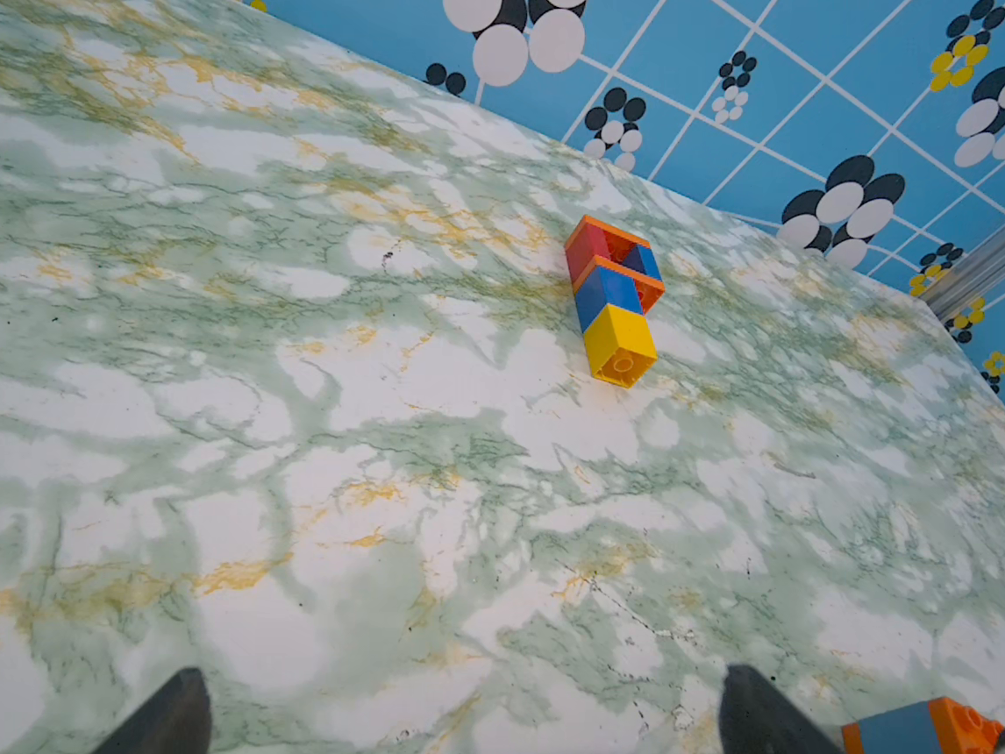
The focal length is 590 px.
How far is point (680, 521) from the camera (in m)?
0.36
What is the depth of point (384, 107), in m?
0.51
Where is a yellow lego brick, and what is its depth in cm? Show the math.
Pixel: (621, 350)
Edges: (593, 374), (644, 318)
Size in pixels = sqrt((644 - 593)**2 + (374 - 318)**2) = 76 px
Physical size ~ 5.3 cm
Depth = focal length * physical size / size in pixels = 590 * 5.3 / 76 = 41.1 cm
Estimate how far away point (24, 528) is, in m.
0.21
